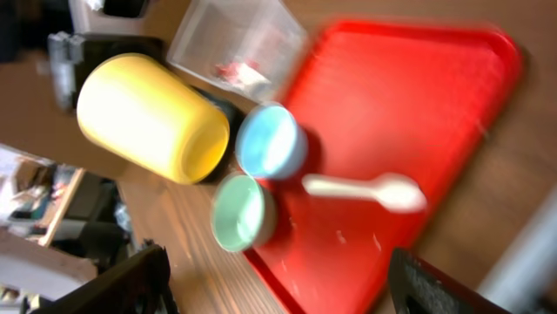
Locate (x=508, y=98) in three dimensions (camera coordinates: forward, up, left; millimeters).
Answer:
(282, 57, -235)

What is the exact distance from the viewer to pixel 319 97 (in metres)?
0.454

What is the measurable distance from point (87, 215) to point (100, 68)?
2.439 meters

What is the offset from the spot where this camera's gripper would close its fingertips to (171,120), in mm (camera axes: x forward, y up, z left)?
(79, 57, 64)

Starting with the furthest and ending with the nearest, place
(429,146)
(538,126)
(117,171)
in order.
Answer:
(117,171) > (429,146) > (538,126)

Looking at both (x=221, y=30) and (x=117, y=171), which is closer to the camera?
(x=221, y=30)

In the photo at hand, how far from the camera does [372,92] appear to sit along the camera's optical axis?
0.389 meters

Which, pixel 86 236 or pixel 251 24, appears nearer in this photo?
pixel 251 24

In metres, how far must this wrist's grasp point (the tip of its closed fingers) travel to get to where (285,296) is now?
0.335

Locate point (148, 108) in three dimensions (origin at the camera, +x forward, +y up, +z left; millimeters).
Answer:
(175, 29, 79)

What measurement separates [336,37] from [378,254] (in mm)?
341

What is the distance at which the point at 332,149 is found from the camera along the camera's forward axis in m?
0.409

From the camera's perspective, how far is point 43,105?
722 millimetres

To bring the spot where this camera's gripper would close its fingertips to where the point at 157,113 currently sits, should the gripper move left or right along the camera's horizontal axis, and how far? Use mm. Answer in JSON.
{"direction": "left", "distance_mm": 73}

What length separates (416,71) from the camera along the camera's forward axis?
0.354 m

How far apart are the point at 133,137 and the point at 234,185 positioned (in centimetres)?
30.6

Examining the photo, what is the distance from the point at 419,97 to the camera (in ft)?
1.126

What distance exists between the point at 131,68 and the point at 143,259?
6.04 inches

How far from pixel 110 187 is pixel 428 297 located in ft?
8.205

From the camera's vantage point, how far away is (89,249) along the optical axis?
2.237m

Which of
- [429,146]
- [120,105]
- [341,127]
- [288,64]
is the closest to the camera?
[120,105]

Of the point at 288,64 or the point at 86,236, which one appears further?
the point at 86,236

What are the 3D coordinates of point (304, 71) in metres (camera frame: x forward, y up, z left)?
(0.494, 0.148, -0.050)

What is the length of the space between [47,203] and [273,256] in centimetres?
208.4

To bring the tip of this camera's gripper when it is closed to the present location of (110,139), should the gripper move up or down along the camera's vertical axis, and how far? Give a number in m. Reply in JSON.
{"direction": "up", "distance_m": 0.046}

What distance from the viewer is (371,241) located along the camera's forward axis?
0.333 metres

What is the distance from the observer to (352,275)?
33.6 cm
